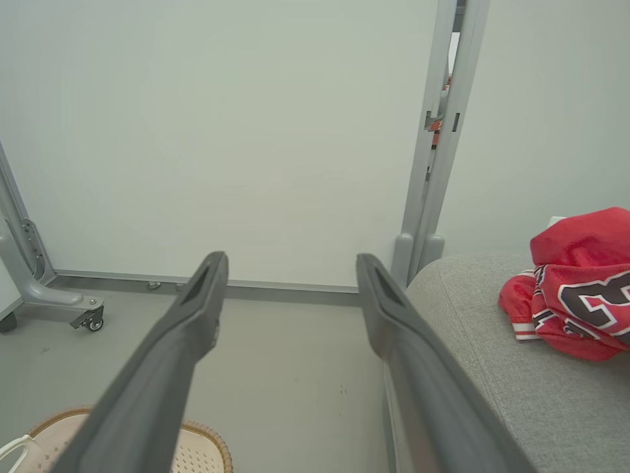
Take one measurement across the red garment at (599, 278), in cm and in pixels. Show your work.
Actual span ≈ 12.0 cm
Edge pixels: (599, 211), (599, 360)
Apparent span = 360 - 211 = 149 px
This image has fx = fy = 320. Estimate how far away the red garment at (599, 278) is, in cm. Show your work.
Depth = focal length × actual span / apparent span = 320 × 12.0 / 149 = 25.8 cm
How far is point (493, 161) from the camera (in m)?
0.616
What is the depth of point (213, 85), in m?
0.614
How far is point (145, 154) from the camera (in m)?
0.692
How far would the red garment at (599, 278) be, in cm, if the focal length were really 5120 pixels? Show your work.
Depth = focal length × actual span / apparent span = 5120 × 12.0 / 149 = 412.3 cm
